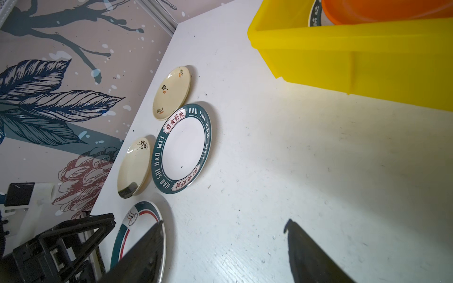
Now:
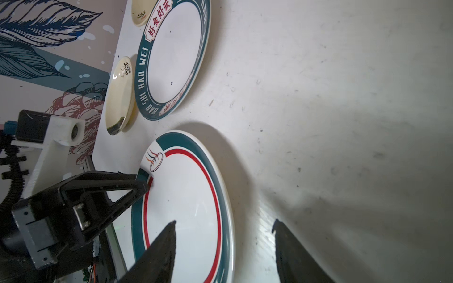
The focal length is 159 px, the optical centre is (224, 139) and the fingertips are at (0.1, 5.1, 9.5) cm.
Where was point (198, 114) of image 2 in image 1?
[200, 192]
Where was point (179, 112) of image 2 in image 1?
[186, 189]
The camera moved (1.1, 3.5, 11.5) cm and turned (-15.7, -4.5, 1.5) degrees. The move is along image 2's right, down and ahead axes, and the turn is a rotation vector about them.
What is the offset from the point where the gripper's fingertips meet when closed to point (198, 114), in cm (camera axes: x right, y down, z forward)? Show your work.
In image 1: (200, 192)
Lens distortion: small, but non-square pixels can throw off triangulation
Depth: about 18.0 cm
Right of the camera = (x - centre x) * depth / focal length = (198 - 224) * 18.0 / 159 = -2.9 cm
Down from the camera = (y - centre y) * depth / focal length = (114 - 139) * 18.0 / 159 = -2.8 cm
From the fingertips = (right, down, depth) - fingertips = (-2.9, -2.8, 18.0) - (0.1, 5.1, 9.5) = (-3.0, -7.9, 8.5) cm
Between the fingers? no
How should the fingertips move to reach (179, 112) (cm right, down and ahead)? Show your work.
In image 1: (186, 189)
Lens distortion: small, but non-square pixels can throw off triangulation
Depth: about 20.7 cm
Right of the camera: about -5.9 cm
Down from the camera: about -3.3 cm
From the fingertips = (right, down, depth) - fingertips = (-5.9, -3.3, 20.7) - (0.1, 5.1, 9.5) = (-6.0, -8.4, 11.2) cm
Between the fingers? no
